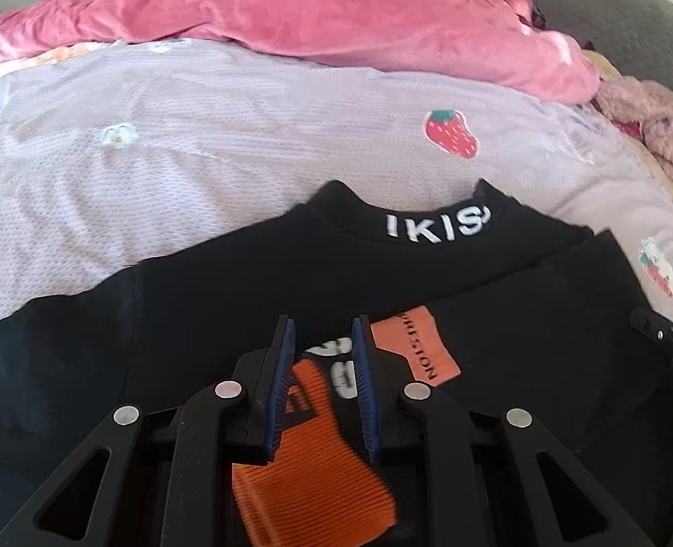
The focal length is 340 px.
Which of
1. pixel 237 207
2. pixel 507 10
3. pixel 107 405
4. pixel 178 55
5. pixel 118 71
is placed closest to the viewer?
pixel 107 405

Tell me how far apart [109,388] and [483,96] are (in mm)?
472

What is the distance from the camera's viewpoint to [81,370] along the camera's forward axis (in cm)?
11.9

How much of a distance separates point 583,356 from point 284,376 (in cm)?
20.0

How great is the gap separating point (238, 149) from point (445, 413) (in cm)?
22.7

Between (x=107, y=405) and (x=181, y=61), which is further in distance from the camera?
(x=181, y=61)

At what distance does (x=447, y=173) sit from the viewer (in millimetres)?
270

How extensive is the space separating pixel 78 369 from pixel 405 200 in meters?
0.232

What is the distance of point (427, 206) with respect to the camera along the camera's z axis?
0.243m

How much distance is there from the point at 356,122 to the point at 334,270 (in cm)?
16.9

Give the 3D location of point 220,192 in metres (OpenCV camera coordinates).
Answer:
(-0.076, -0.052, 0.205)

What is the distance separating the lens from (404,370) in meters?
0.093

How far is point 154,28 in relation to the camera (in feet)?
1.079

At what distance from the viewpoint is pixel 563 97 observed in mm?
442

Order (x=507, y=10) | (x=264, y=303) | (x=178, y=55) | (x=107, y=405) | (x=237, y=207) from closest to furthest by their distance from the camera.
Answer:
(x=107, y=405) < (x=264, y=303) < (x=237, y=207) < (x=178, y=55) < (x=507, y=10)

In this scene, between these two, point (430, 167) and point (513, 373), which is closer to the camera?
point (513, 373)

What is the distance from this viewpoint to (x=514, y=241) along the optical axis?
22.2 cm

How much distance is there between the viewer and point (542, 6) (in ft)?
3.246

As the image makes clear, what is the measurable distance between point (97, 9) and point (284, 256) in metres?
0.552

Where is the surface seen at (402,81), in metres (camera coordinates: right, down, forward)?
(0.079, -0.222, 0.340)

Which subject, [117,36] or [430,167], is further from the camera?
[117,36]

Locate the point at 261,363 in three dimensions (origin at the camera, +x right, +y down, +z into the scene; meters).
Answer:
(-0.021, 0.026, 0.093)

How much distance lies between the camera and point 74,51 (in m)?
0.318
